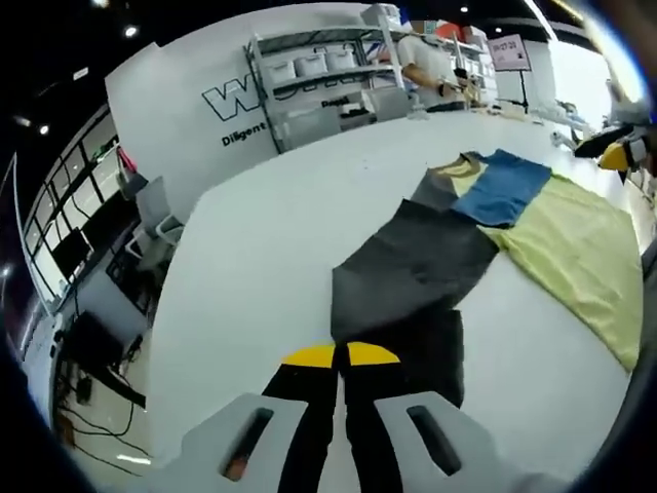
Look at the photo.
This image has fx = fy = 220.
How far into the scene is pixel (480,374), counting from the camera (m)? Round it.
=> 0.11m
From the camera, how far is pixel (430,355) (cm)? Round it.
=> 13cm
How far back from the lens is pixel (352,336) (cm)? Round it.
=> 16cm
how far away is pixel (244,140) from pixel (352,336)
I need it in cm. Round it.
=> 262cm
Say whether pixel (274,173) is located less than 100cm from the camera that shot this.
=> yes
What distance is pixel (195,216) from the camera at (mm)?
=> 580mm
